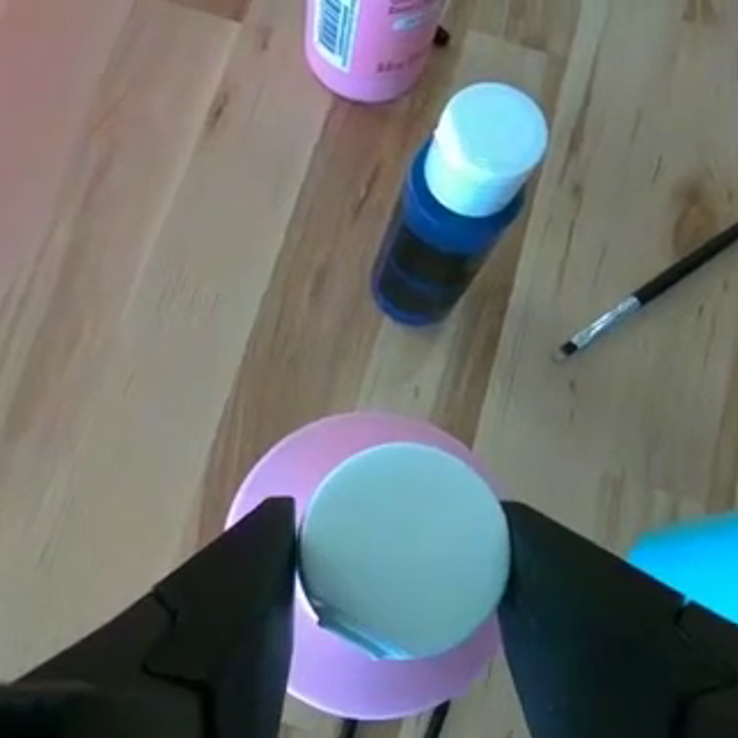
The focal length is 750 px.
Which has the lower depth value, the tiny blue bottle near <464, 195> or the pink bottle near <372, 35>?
I'd say the tiny blue bottle.
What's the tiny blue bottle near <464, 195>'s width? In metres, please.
0.03 metres
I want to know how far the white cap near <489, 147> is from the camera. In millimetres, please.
Estimated at 181 millimetres.
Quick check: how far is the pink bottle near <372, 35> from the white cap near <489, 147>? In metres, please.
My estimate is 0.11 metres.
